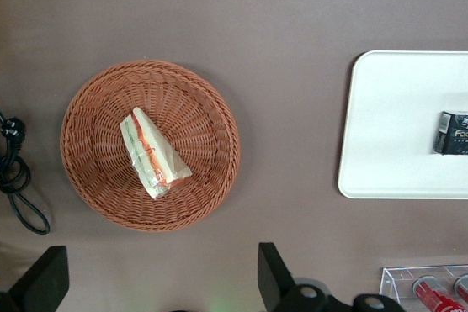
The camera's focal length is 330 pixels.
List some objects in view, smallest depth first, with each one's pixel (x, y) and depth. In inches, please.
wrapped sandwich: [158, 166]; 18.7 in
round wicker basket: [198, 122]; 21.8 in

